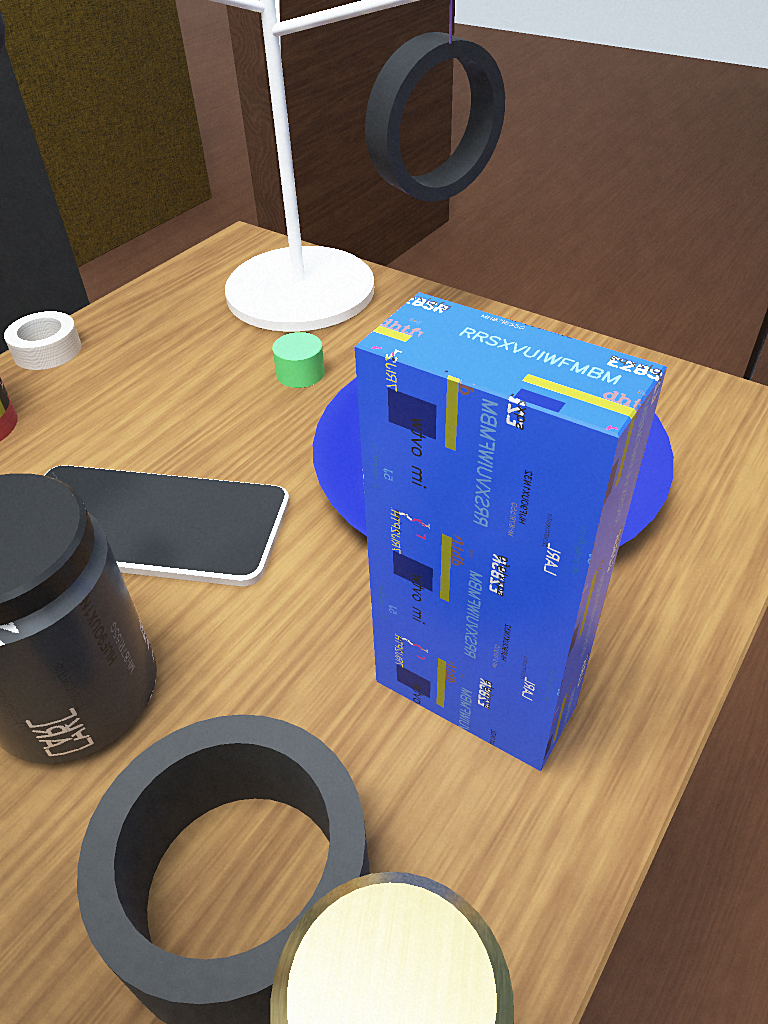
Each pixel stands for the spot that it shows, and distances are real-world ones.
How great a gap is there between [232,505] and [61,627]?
0.557 feet

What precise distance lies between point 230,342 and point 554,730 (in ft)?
1.288

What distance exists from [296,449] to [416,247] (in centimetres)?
223.2

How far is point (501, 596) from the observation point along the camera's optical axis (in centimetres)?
28.3

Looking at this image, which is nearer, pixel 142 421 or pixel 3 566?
pixel 3 566

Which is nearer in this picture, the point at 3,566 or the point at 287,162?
the point at 3,566

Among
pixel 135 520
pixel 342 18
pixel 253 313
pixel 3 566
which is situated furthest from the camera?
pixel 253 313

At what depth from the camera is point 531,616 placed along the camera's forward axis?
11.04 inches

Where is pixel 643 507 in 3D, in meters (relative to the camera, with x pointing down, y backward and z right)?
(-0.002, -0.435, 0.143)

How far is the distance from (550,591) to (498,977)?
0.409 ft

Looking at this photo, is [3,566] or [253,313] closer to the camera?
[3,566]

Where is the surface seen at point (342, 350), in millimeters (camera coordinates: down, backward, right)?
(-120, -584, -31)

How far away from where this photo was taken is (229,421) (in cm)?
52.8

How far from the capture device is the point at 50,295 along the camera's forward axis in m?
0.966

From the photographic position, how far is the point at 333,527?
455 mm

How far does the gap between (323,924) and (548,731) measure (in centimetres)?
16.3

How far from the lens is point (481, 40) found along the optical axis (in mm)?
4232

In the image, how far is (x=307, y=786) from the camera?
1.011 ft

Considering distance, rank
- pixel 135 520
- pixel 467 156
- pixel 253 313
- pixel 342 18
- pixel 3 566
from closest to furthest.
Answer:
pixel 3 566 → pixel 135 520 → pixel 342 18 → pixel 467 156 → pixel 253 313

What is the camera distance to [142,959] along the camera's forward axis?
0.830 feet

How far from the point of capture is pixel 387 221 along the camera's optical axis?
2394 mm

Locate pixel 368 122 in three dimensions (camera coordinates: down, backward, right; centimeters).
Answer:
(-24.1, -48.7, -1.0)

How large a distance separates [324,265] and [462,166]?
157mm
